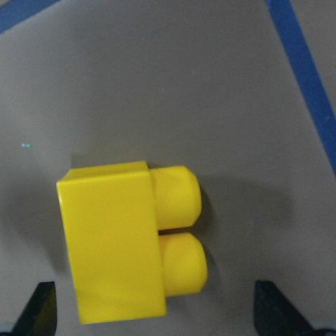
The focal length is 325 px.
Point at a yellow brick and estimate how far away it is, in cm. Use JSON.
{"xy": [122, 241], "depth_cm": 13.3}
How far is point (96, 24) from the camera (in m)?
0.148
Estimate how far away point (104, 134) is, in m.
0.157
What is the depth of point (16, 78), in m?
0.153
